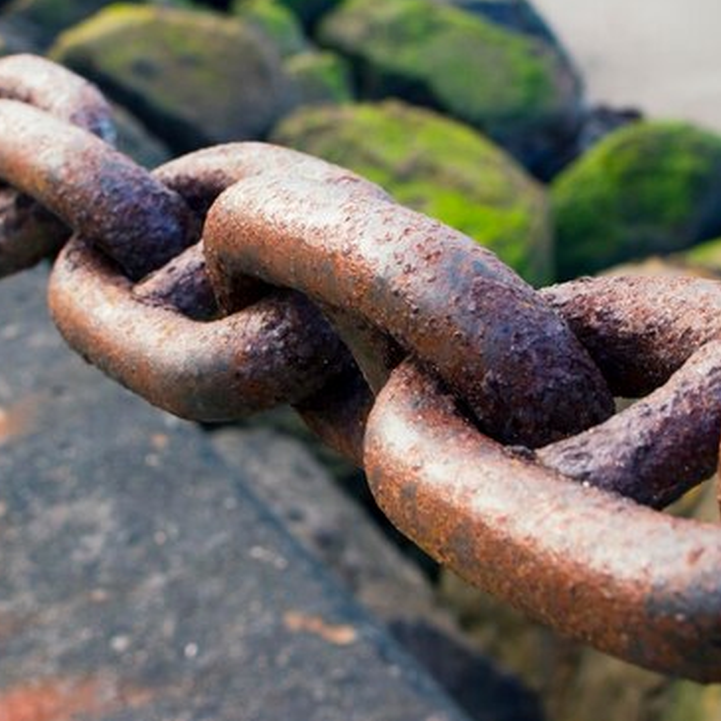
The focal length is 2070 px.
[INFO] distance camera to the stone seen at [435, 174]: 3.0 metres.
